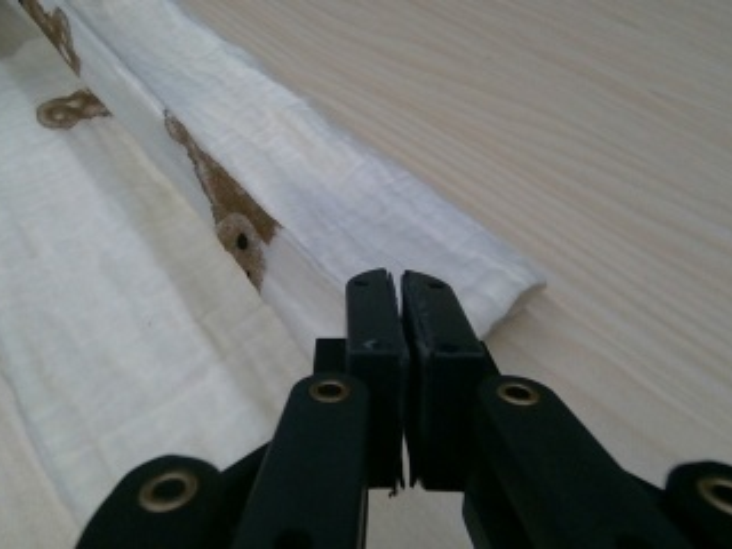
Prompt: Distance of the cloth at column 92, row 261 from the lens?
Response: 0.192 meters

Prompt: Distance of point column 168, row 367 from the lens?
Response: 0.168 meters

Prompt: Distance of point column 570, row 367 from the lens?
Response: 0.177 meters

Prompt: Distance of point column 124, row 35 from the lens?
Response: 0.267 meters

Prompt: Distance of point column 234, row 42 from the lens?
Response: 0.282 meters

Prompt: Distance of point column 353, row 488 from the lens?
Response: 0.053 meters

